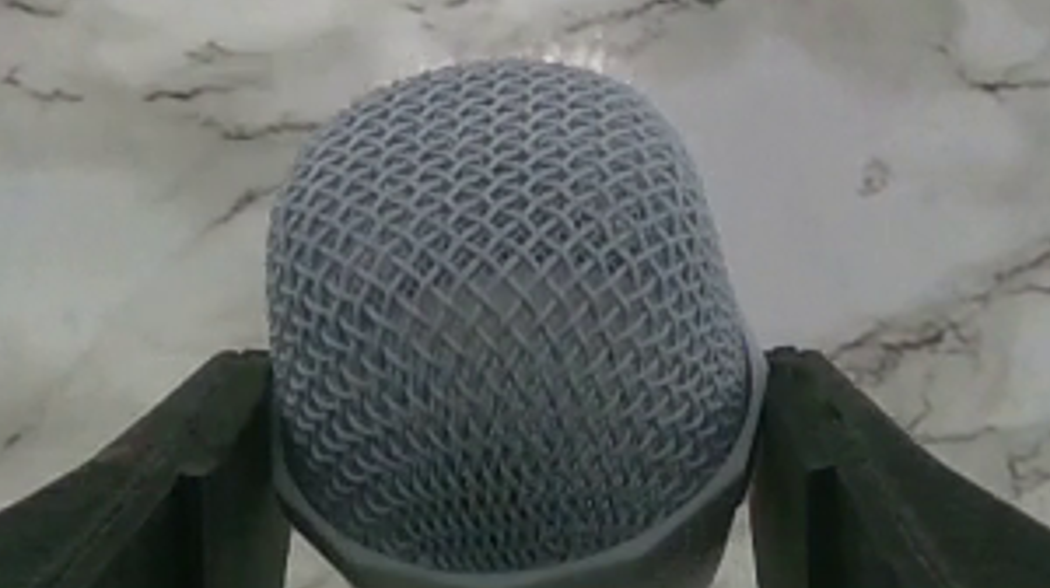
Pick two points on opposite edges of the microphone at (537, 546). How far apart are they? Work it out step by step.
Physical span ~ 3.8 cm
Opposite edges: (316, 546), (722, 546)
Span in pixels = 722 - 316 = 406 px
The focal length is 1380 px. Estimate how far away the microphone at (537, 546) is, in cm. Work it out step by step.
Depth = focal length * physical span / span in pixels = 1380 * 3.8 / 406 = 12.9 cm
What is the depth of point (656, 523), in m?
0.124
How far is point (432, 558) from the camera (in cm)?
12.2
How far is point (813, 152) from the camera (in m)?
0.256
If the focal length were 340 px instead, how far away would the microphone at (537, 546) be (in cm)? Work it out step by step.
Depth = focal length * physical span / span in pixels = 340 * 3.8 / 406 = 3.2 cm
